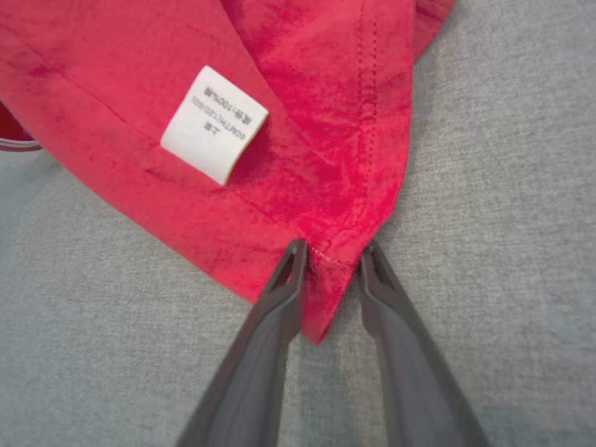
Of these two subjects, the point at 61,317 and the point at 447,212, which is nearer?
the point at 447,212

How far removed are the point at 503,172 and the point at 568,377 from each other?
0.055 metres

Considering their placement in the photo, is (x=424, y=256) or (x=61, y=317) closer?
(x=424, y=256)

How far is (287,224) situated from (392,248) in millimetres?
36

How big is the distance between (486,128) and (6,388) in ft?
0.802

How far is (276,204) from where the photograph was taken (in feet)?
0.361

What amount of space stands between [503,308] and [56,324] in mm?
189

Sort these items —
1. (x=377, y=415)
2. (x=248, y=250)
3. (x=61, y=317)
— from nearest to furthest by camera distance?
(x=377, y=415) → (x=248, y=250) → (x=61, y=317)

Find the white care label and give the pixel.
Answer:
(214, 125)

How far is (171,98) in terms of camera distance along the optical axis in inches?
4.93

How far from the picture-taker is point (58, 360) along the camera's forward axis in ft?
0.471

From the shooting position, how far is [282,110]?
0.113m

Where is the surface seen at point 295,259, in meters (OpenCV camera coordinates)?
(-0.001, 0.010, 0.087)

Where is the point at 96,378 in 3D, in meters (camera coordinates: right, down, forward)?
(-0.082, 0.063, 0.128)

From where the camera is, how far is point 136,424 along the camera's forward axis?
0.365 ft

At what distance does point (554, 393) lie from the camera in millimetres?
63

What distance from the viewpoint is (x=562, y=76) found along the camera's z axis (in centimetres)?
8.8

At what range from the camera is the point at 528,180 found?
0.267ft
